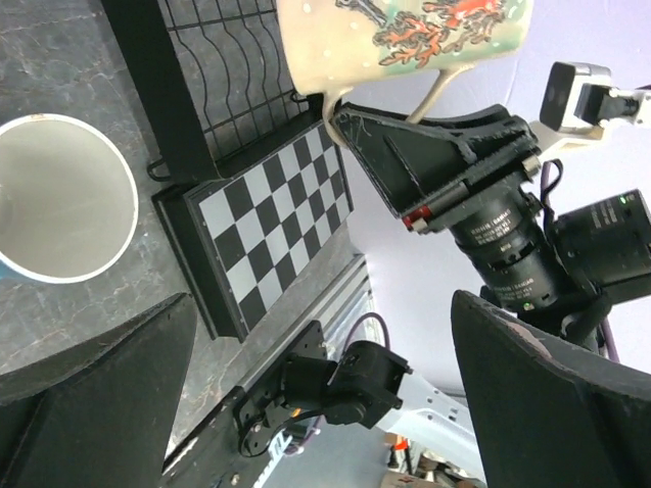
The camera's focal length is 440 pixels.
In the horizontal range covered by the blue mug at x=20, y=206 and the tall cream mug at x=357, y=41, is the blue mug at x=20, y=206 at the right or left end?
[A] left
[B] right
A
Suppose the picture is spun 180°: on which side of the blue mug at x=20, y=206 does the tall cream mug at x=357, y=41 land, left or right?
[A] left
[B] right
A
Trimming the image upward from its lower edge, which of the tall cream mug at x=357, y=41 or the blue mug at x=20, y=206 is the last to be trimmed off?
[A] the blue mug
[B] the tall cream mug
B
